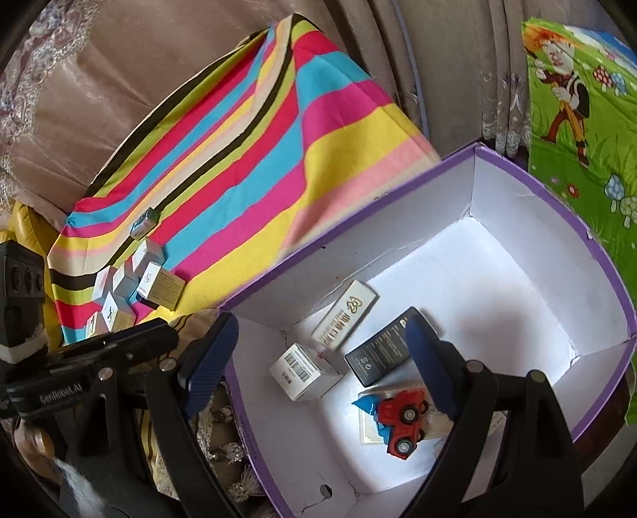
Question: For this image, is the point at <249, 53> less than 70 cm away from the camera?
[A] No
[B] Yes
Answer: B

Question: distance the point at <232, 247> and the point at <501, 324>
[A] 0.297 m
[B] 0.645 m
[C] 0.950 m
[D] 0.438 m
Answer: A

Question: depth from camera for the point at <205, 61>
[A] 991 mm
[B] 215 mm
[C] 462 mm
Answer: C

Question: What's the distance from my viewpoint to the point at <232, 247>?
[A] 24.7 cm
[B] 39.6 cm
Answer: A

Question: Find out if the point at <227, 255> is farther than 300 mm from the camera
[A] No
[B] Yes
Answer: A

